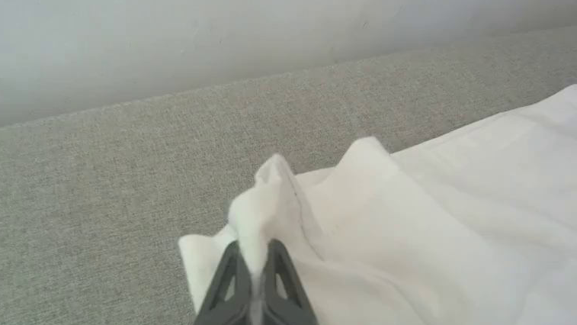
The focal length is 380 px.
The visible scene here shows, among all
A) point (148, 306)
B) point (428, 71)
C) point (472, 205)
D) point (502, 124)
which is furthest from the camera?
point (428, 71)

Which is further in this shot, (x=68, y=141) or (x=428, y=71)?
(x=428, y=71)

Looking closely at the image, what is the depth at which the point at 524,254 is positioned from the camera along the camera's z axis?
181 mm

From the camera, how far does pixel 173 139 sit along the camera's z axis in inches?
8.30

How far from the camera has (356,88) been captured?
261 millimetres

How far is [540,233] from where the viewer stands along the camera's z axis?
0.191 meters

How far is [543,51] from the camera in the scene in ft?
1.040

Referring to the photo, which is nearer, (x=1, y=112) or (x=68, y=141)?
(x=68, y=141)

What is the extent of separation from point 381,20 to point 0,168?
12.42 inches

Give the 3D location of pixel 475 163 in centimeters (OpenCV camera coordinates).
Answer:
(10.9, 0.1, 22.4)

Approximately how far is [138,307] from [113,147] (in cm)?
9.4

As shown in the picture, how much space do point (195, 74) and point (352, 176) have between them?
20.1 centimetres

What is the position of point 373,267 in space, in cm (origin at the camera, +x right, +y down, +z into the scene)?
(3.7, 4.6, 16.3)

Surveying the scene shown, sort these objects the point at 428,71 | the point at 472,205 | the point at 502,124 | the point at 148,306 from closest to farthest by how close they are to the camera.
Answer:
the point at 148,306, the point at 472,205, the point at 502,124, the point at 428,71

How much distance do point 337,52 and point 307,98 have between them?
0.462 ft

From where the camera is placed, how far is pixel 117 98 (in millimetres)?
334

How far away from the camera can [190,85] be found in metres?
0.348

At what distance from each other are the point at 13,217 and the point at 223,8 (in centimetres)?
20.3

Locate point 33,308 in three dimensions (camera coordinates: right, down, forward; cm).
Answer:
(-10.8, 6.2, 14.7)

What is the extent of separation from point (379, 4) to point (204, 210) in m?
0.249

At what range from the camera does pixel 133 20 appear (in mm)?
275

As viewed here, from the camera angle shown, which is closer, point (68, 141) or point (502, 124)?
point (68, 141)

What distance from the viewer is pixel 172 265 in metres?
0.166
